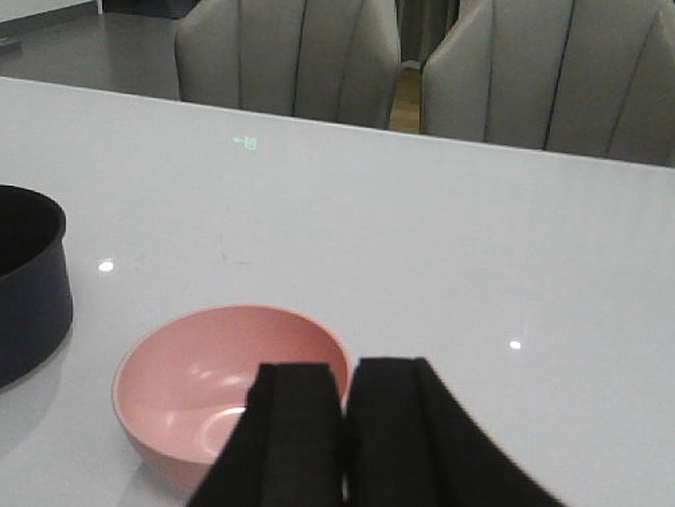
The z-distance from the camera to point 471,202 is 71.4 centimeters.
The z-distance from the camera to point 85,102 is 95.4 centimeters.
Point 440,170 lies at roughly 78.5 centimeters from the camera.
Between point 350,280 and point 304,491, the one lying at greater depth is point 350,280.
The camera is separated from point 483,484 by 8.0 centimeters.
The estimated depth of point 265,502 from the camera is 7.7 centimeters.
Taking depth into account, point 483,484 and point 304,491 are 2.1 centimeters apart.
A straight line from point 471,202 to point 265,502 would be 66.0 centimeters long.
